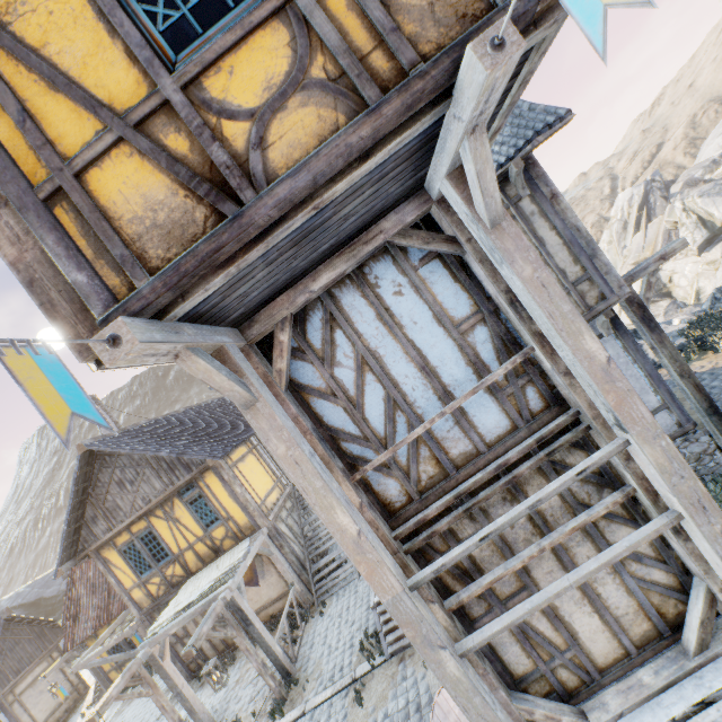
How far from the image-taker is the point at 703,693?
3721 millimetres

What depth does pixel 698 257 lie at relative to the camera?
29.4 m

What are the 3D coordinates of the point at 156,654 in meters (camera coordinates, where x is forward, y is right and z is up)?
(9.70, -5.50, -7.89)

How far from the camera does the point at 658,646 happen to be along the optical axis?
4.24 meters

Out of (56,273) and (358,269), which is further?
(358,269)

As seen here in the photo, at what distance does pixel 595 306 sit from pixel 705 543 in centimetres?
413

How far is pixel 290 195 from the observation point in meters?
2.29

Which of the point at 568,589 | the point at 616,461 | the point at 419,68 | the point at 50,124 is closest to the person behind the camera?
the point at 419,68

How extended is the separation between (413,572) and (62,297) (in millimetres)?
4090

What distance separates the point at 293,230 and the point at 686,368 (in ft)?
25.9

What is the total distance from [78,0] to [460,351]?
13.7 ft

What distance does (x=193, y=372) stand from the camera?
2.89 metres

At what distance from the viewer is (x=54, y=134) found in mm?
2383

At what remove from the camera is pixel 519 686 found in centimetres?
436

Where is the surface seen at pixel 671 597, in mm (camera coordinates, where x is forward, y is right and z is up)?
(4254, 3662, -2785)

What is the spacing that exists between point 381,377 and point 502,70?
2908 millimetres

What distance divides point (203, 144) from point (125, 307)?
1.16 meters

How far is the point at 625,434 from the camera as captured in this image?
10.9 feet

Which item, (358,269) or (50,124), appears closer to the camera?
(50,124)

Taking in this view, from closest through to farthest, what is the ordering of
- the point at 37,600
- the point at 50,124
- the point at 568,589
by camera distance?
the point at 50,124 < the point at 568,589 < the point at 37,600

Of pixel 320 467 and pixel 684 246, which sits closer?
pixel 320 467

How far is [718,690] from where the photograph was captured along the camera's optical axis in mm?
3674

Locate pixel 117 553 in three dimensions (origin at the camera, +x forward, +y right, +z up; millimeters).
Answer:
(12898, -8686, -6872)
